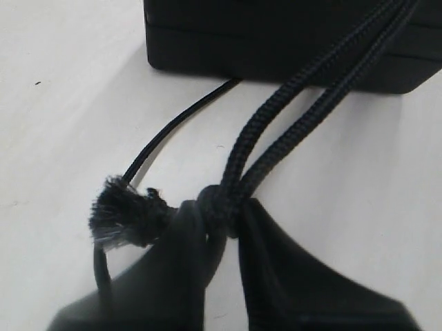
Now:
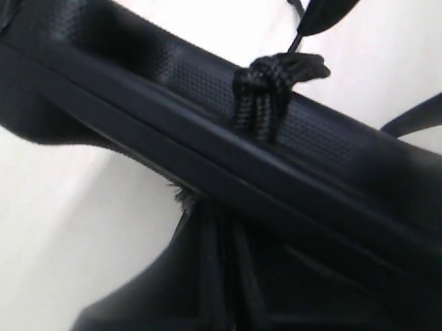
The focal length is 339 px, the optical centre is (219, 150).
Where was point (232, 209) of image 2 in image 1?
on the gripper
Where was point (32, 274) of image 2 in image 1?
[112, 100]
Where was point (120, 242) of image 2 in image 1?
[189, 89]
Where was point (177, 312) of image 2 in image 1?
on the gripper
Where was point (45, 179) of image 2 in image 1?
[122, 28]
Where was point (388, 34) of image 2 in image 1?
out of view
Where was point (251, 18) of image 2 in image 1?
out of view
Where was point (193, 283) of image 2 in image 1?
on the gripper
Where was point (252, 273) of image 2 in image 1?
on the gripper
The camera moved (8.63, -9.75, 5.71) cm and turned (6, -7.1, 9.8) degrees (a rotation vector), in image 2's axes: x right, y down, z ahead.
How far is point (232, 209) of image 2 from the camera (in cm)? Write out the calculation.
In image 1: it moves with the camera, so can't triangulate
Depth by eye ≈ 9.0 cm
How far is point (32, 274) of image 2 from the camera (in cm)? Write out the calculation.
In image 1: (112, 100)
Lens distortion: small
Corrected for the turn = (112, 100) rotated by (-6, 7.1, -9.8) degrees = (153, 151)
Disparity in y = 151 − 274 = -123 px
Pixels from centre = 151 − 150 = 1 px
Depth = (focal length × move down − pixels from centre × move ahead) / disparity = (339 × (-9.75) − 1 × 5.71) / (-123) = (-3305.25 − 5.71) / (-123) = -3310.96 / (-123) = 26.9 cm
